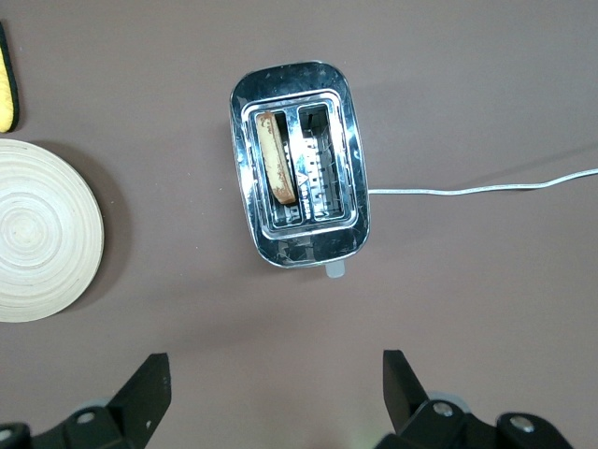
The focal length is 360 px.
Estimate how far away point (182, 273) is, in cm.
63.5
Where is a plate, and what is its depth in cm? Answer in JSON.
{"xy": [42, 240], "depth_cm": 61.8}
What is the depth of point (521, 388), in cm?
65.6
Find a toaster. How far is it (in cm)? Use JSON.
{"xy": [300, 165], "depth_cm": 44.2}
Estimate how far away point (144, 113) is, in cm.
61.2
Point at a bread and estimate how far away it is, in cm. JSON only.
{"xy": [277, 170], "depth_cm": 42.2}
